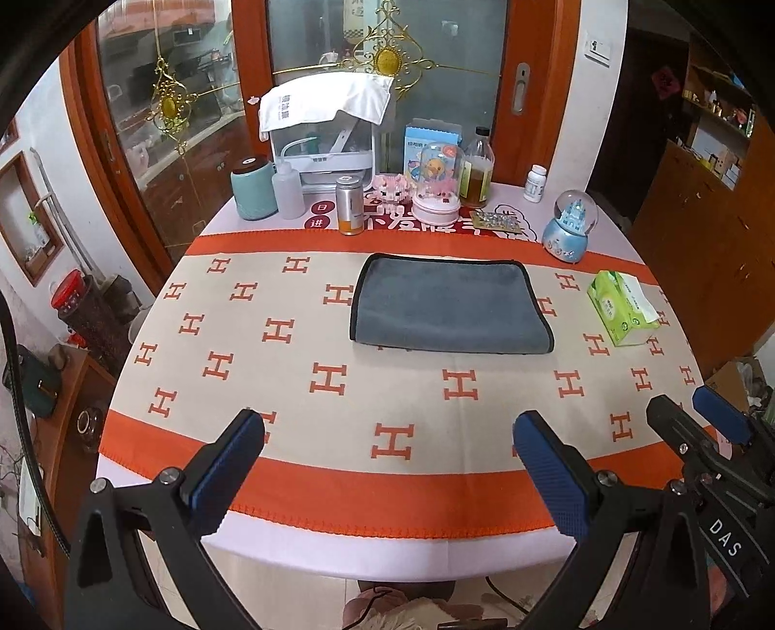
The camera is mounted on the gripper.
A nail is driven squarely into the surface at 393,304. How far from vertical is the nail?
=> 8 degrees
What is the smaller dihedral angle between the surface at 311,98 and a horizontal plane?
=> 49 degrees
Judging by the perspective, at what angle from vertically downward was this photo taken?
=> 39 degrees
